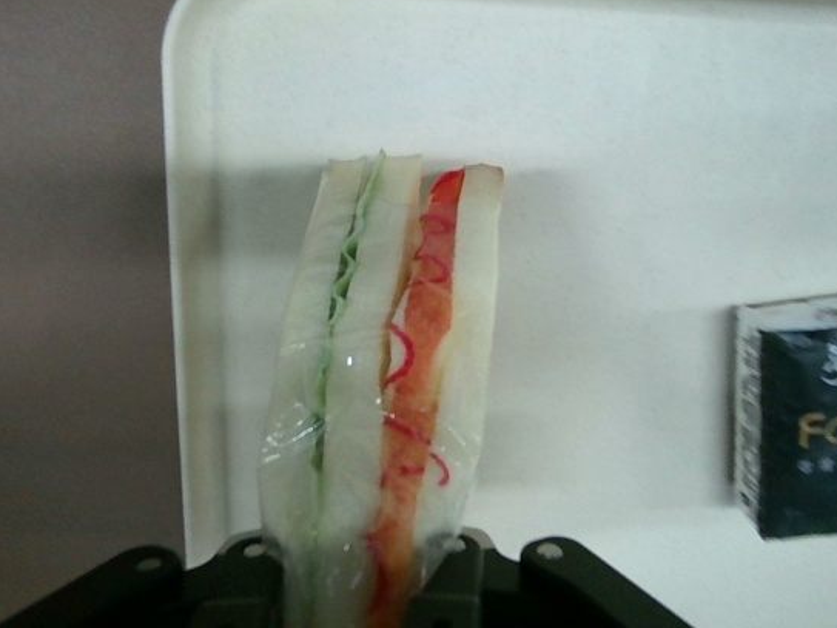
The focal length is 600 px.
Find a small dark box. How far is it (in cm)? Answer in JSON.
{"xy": [830, 414], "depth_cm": 19.7}
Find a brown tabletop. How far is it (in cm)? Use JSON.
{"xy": [56, 275], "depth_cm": 20.4}
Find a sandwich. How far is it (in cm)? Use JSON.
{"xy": [387, 398], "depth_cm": 12.1}
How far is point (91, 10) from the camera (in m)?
0.19
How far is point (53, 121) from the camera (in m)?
0.19
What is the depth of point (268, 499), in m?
0.12
